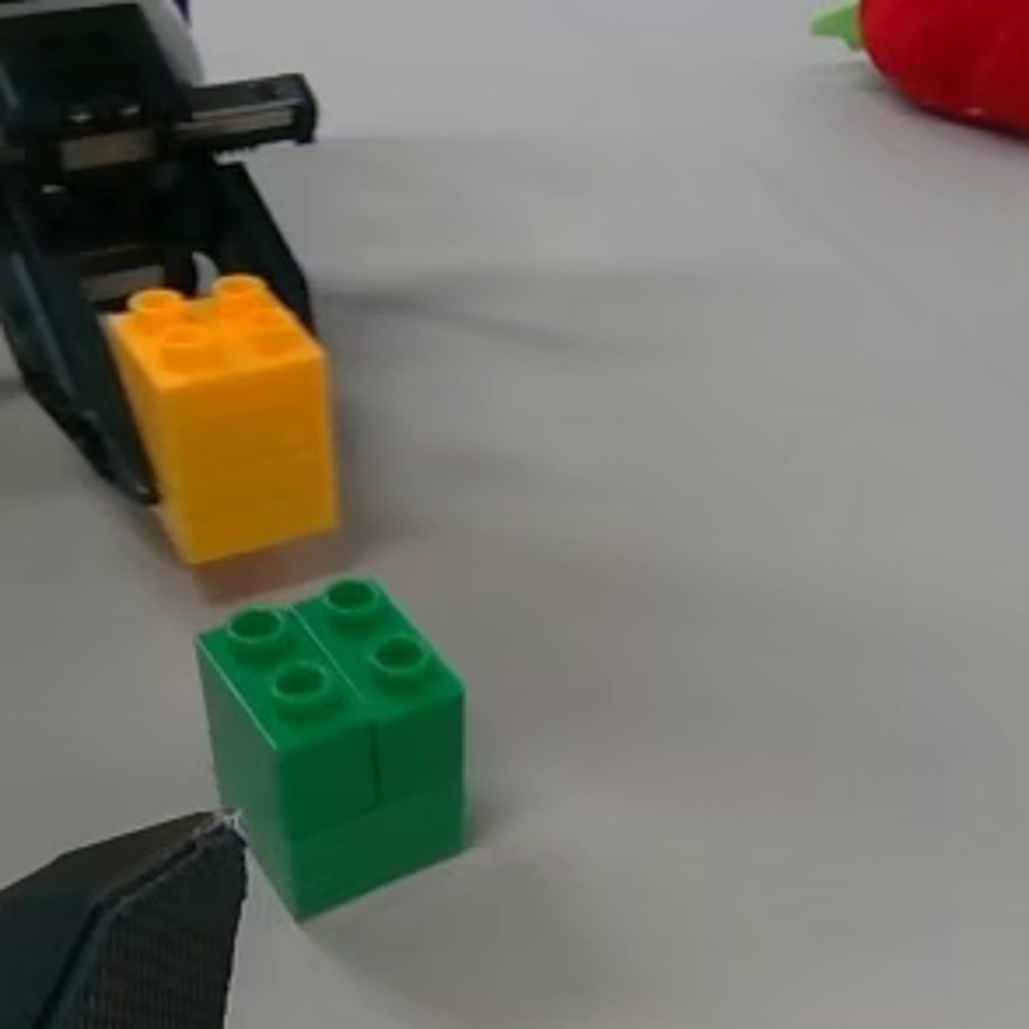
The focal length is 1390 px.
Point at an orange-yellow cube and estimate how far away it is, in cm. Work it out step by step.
Pixel: (222, 372)
Opposite edges: (205, 298), (266, 543)
Apparent span = sqrt((266 - 205)**2 + (543 - 298)**2) = 252 px
Physical span ~ 4.7 cm
Depth = focal length * physical span / apparent span = 1390 * 4.7 / 252 = 25.9 cm
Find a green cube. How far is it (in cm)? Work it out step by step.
Pixel: (418, 698)
Opposite edges: (349, 579), (440, 788)
Apparent span = sqrt((440 - 349)**2 + (788 - 579)**2) = 228 px
Physical span ~ 3.7 cm
Depth = focal length * physical span / apparent span = 1390 * 3.7 / 228 = 22.6 cm
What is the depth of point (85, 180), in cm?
29.7
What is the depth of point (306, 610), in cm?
21.9
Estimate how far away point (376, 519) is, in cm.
29.3
